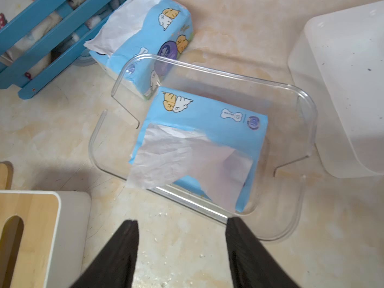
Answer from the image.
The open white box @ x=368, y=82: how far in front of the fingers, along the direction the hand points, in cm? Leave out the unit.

18.7

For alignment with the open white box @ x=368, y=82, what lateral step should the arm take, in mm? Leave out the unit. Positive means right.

255

